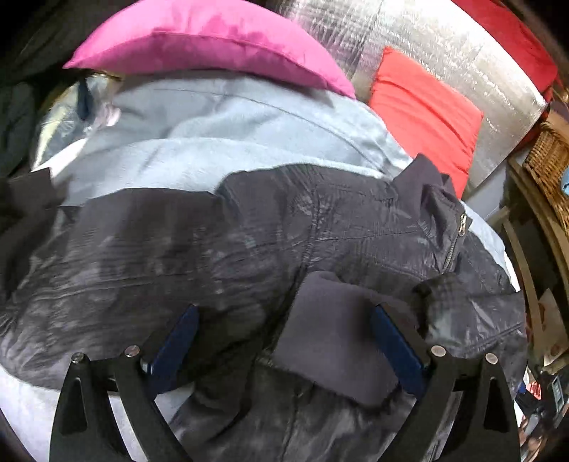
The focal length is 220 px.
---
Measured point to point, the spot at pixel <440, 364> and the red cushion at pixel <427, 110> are 66 cm apart.
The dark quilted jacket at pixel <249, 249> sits 16 cm from the camera.
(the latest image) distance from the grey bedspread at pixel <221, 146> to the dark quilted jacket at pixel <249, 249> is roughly 17 cm
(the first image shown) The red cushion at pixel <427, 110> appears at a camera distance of 43 cm.
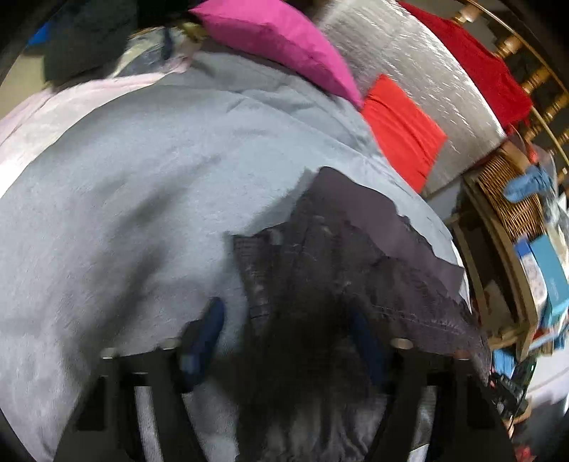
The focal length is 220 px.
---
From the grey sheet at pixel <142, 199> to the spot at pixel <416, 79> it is 101 cm.
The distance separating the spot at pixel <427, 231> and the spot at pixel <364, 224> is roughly 42 cm.
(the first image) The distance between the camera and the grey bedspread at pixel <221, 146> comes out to 25 cm.
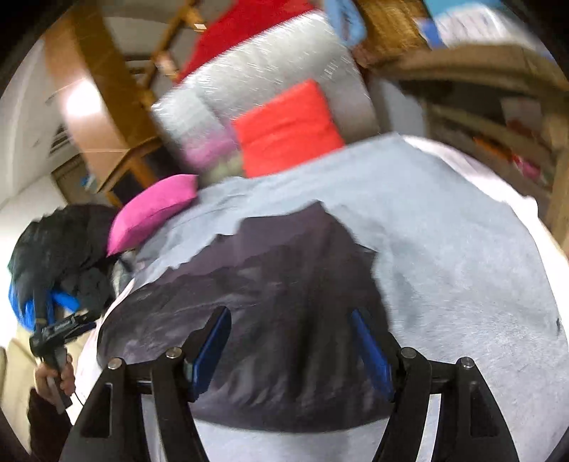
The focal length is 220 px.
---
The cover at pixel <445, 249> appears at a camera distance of 22 cm.
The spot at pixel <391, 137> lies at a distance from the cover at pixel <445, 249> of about 47 cm.
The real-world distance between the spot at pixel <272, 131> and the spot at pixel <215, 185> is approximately 31 cm.
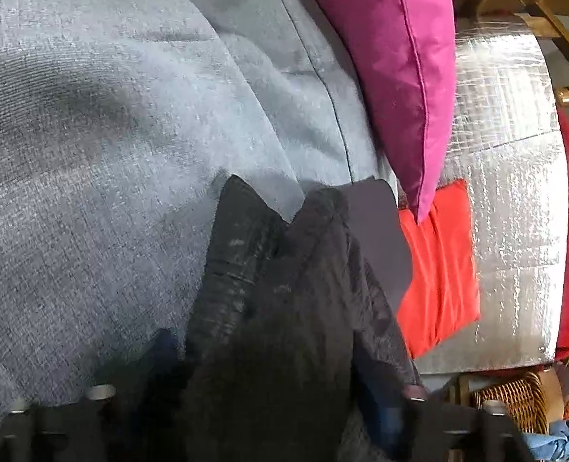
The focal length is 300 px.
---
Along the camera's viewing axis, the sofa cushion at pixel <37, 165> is 7 cm out.
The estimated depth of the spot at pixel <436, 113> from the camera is 25 cm.
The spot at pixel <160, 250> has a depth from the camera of 12 cm.
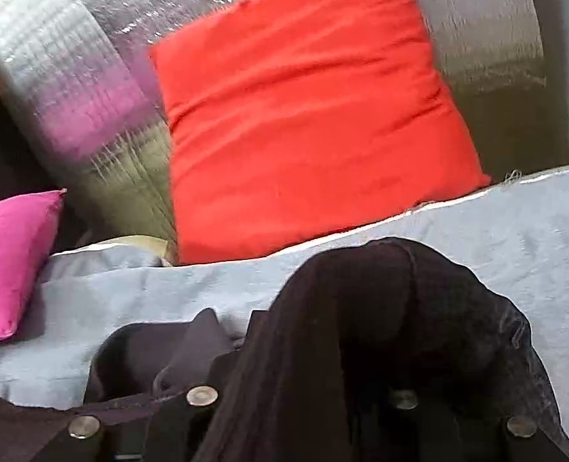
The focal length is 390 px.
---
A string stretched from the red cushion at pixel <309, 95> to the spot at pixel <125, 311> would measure 32 cm.
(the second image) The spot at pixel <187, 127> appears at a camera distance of 22 cm.
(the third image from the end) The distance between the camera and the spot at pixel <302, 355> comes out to 15 cm.
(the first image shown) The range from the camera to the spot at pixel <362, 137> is 32 cm.
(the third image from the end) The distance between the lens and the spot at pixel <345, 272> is 19 cm.
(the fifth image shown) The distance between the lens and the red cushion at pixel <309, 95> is 44 cm.
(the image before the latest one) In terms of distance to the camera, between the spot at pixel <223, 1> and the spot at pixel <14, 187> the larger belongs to the spot at pixel <223, 1>.
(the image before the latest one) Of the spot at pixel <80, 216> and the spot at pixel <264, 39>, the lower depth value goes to the spot at pixel <80, 216>.
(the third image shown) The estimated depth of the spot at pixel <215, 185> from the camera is 73 cm.
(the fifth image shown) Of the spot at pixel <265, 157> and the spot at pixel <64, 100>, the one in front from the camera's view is the spot at pixel <265, 157>.
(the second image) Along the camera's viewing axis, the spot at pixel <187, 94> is 27 cm out.
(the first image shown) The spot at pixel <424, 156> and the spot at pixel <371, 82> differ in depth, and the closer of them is the spot at pixel <424, 156>.
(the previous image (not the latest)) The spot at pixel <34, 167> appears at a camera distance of 7 cm.
